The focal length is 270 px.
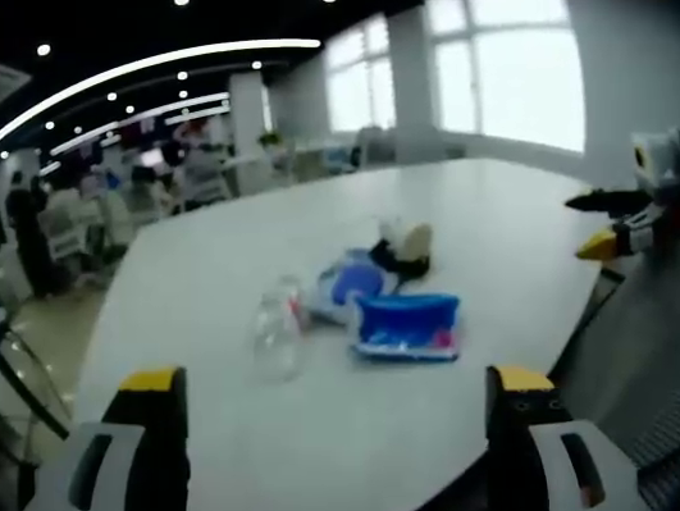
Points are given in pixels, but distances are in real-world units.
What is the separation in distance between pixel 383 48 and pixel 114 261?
14.791 ft

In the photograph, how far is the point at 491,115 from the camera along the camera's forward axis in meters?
2.13

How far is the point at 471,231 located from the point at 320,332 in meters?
0.46

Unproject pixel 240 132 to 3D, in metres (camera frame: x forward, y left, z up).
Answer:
(5.019, 2.074, 2.579)

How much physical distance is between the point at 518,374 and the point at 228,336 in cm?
35.5

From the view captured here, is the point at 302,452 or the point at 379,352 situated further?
the point at 379,352

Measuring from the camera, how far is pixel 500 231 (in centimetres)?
58.8

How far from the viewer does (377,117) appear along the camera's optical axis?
353.0cm

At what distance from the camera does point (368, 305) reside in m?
0.31

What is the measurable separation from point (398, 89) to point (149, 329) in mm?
3555

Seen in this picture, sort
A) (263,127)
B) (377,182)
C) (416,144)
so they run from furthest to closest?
1. (263,127)
2. (416,144)
3. (377,182)

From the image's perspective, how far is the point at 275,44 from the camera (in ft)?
11.30

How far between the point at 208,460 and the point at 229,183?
127.37 inches

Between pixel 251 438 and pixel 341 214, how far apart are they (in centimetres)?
64.5

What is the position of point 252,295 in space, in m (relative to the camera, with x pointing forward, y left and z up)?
(0.438, 0.146, -0.067)

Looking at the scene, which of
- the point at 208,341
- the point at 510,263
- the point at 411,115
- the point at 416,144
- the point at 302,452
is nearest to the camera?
the point at 302,452

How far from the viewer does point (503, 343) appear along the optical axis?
0.29 m

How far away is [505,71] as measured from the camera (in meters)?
1.77

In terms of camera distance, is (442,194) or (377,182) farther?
(377,182)

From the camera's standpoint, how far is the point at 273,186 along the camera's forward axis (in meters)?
3.12

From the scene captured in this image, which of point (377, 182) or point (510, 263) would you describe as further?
point (377, 182)

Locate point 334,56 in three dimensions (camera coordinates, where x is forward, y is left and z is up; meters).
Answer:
(3.741, 0.064, 3.375)

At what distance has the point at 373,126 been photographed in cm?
297.6
